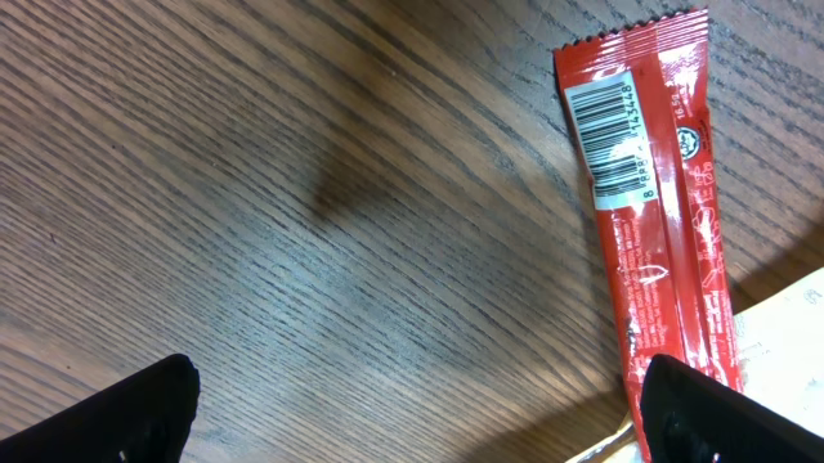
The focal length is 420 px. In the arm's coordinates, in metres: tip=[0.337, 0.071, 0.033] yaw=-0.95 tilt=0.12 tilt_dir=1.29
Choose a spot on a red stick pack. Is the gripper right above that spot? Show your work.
Red stick pack: at (634, 71)
Going straight down, the gripper lands at: (421, 292)
Gap right in the picture ~ 0.050 m
Gap up in the picture ~ 0.067 m
Picture right, in the arm's axes = (cos(yaw), sin(yaw)) = (cos(-0.95), sin(-0.95)) = (0.582, -0.813)
Picture up, in the arm's axes = (-sin(yaw), cos(yaw)) = (0.813, 0.582)
Move = gap right * picture right + gap up * picture up = 0.050 * (0.582, -0.813) + 0.067 * (0.813, 0.582) = (0.084, -0.002) m
Target = tip + move = (0.337, 0.071) + (0.084, -0.002) = (0.421, 0.069) m
Length of the move = sqrt(0.084**2 + (-0.002)**2) = 0.084 m
Lined up (within 0.02 m)? 0.084 >= 0.02, so no
